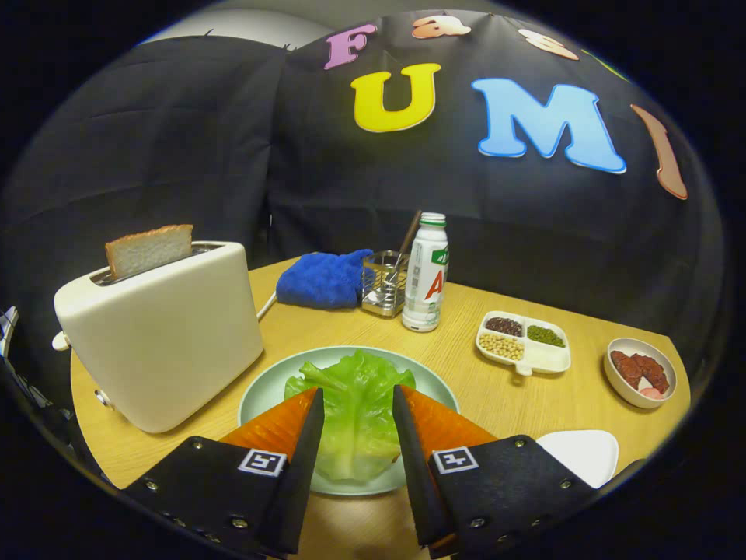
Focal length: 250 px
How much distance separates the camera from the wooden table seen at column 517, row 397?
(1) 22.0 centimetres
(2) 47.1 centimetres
1
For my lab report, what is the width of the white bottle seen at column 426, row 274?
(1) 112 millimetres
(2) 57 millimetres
2
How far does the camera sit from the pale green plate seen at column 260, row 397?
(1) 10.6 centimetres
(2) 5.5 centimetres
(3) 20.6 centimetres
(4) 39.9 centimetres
3
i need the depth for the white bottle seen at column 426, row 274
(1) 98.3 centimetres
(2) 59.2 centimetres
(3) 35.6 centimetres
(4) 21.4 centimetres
3
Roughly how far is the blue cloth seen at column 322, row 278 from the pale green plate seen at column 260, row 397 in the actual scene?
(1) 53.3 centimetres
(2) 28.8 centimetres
2
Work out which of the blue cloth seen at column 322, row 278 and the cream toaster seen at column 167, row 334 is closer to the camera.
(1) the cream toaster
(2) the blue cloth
1
